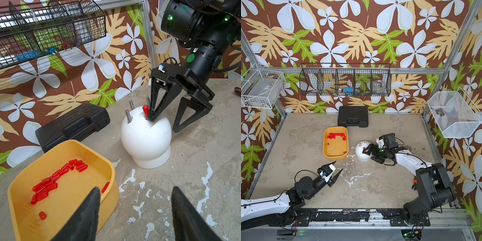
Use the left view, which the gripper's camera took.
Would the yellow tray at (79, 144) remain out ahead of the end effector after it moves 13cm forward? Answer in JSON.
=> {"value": true}
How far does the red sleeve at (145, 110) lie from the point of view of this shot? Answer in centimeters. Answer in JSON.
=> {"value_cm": 27.1}
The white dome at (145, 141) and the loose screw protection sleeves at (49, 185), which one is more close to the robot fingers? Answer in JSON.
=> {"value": "white dome"}
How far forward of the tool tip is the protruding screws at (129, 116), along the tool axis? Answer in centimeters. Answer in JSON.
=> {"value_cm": 19.1}
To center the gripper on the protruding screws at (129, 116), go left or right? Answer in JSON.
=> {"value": "left"}
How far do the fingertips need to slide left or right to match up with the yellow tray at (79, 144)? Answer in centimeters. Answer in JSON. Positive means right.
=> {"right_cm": -14.9}
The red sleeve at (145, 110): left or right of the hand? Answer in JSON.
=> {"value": "right"}
